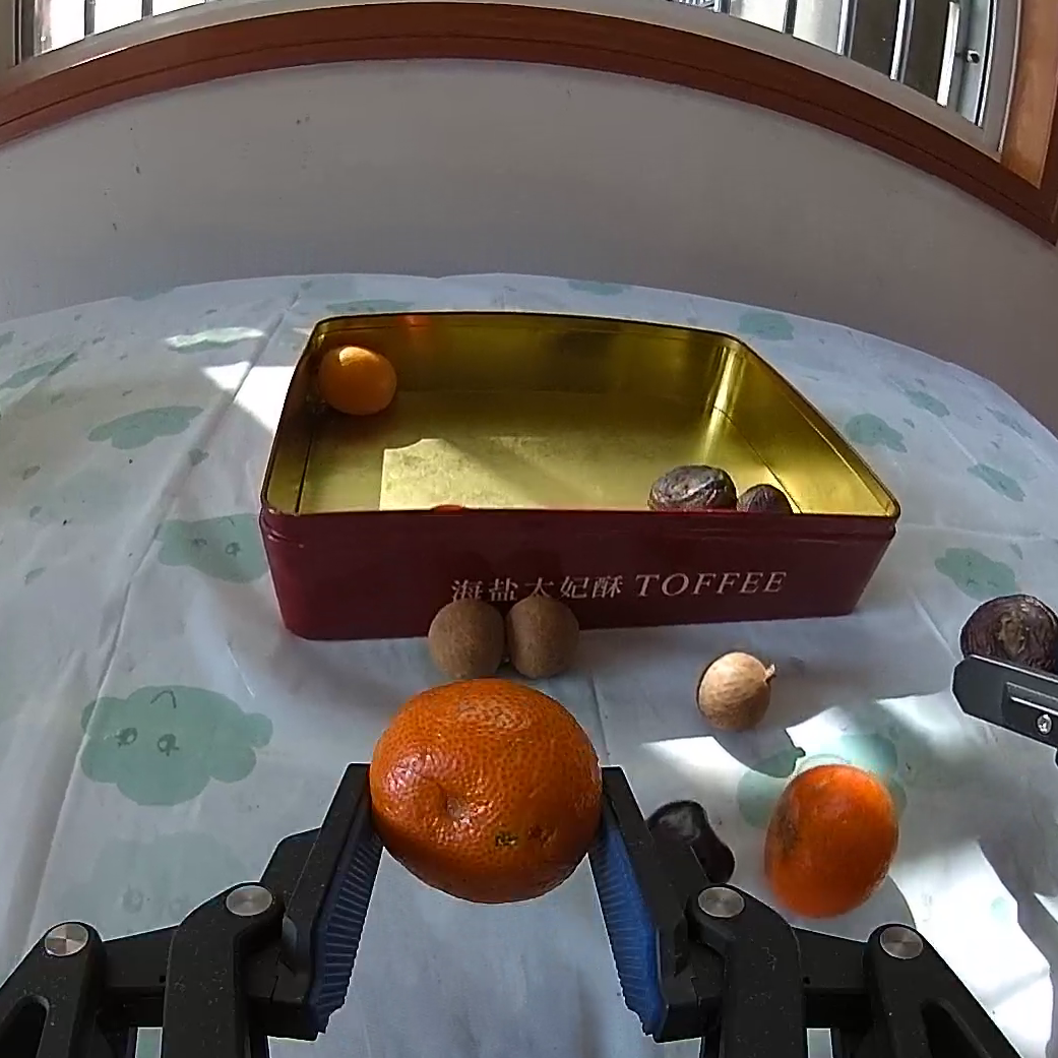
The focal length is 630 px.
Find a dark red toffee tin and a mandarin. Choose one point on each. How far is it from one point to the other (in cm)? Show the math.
Dark red toffee tin: at (515, 455), depth: about 29.2 cm
Mandarin: at (487, 776), depth: about 9.7 cm
Gap in the image plane: about 10.4 cm
Depth gap = 29.2 - 9.7 = 19.5 cm
Distance = sqrt(gap in the image plane^2 + depth gap^2) = sqrt(10.4^2 + 19.5^2) = 22.1 cm
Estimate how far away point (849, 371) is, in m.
0.440
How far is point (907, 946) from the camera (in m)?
0.060
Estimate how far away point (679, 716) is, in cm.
19.4
